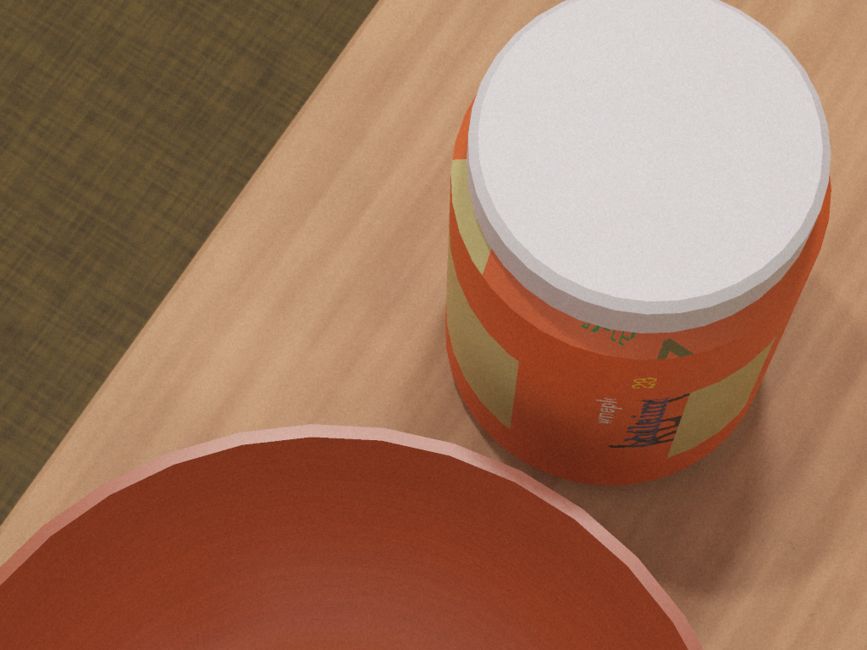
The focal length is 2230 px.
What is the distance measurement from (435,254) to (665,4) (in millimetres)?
127

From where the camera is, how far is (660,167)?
1.493 ft

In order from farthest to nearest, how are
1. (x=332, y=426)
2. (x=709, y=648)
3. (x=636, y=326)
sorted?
(x=709, y=648)
(x=332, y=426)
(x=636, y=326)

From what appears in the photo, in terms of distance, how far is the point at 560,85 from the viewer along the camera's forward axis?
0.461 meters

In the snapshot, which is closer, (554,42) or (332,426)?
(554,42)

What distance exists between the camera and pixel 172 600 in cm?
52.0

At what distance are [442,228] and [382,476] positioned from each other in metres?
0.092

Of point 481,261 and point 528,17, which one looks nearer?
point 481,261

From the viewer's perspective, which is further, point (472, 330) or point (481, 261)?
point (472, 330)

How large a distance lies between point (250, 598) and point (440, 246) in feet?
0.356

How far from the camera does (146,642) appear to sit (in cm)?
52.0

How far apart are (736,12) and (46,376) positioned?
78.6 cm

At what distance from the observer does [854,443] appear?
558 mm

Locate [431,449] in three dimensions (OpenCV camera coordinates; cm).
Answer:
(0.0, 2.8, 49.9)

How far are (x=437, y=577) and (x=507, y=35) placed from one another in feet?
0.517

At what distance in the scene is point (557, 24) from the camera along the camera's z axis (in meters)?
0.466

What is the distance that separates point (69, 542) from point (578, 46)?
6.19 inches

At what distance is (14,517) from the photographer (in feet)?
1.804

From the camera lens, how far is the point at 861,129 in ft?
1.932

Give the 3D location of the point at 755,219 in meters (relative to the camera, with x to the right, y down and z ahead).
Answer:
(0.065, -0.021, 0.451)

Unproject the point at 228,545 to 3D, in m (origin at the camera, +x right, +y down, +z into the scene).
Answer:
(-0.048, 0.051, 0.518)

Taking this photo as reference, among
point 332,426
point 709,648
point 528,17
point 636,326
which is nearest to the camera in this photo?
point 636,326

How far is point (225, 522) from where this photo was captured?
51.4 centimetres
